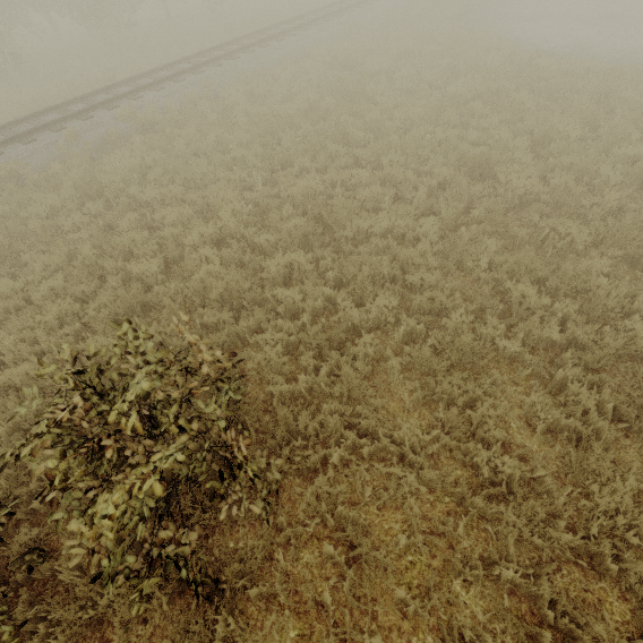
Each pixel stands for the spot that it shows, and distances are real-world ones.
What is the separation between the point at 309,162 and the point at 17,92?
15.5 m

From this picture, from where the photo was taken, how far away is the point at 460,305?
571 cm

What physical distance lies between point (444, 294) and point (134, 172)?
8.58m

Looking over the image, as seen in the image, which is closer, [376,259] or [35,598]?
[35,598]

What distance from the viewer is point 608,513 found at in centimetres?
369

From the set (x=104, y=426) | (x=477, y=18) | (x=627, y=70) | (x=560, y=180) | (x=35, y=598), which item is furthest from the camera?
(x=477, y=18)

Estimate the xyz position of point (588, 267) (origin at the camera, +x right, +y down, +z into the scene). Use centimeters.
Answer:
(408, -83, 566)

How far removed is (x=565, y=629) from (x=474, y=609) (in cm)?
73

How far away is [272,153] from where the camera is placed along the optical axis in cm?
986

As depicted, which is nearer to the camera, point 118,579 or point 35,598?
point 118,579

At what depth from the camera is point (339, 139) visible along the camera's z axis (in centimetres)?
965

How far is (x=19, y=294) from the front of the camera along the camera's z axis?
6641 millimetres

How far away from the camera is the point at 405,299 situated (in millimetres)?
6238

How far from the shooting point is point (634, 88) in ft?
35.6

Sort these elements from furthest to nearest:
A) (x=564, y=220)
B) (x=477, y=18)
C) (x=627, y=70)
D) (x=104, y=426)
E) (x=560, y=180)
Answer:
(x=477, y=18), (x=627, y=70), (x=560, y=180), (x=564, y=220), (x=104, y=426)

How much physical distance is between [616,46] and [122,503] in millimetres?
21066

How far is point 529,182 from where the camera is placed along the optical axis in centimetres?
719

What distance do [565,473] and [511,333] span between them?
1.90 metres

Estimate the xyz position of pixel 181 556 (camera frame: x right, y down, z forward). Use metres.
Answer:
(-1.14, 1.91, 2.92)

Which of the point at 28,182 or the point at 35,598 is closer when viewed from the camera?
the point at 35,598

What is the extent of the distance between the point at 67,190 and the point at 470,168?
984 cm

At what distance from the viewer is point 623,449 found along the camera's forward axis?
4372 mm

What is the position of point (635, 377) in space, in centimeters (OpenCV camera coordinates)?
(389, 69, 459)
